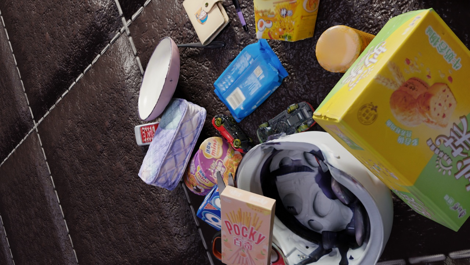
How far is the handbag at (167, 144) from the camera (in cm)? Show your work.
Endpoints: (190, 102), (155, 186)
Physical size ≈ 19.7 cm
Size in the image = √((190 - 155)² + (186 - 102)²) = 91 px
Focal length ≈ 340 px
Depth = focal length · physical size / size in the image = 340 · 19.7 / 91 = 73.6 cm
